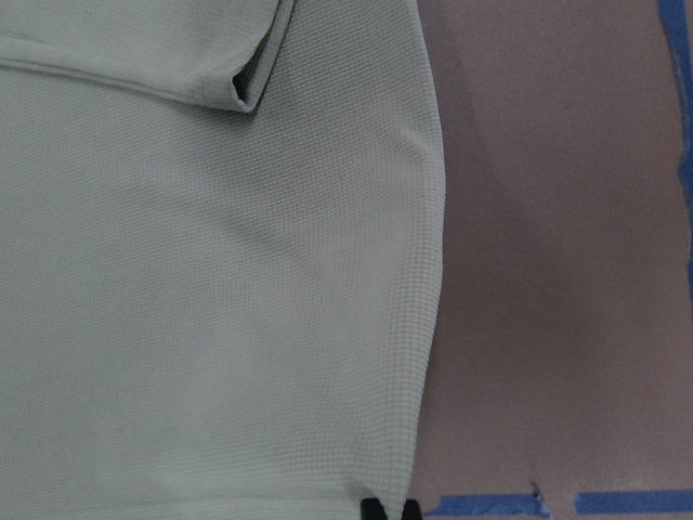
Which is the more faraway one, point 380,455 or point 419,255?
Of point 380,455 and point 419,255, the one sitting further away is point 419,255.
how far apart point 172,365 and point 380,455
The segment joining point 172,365 and point 380,455 has a length of 14.0 cm.
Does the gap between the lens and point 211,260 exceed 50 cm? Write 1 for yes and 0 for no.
0
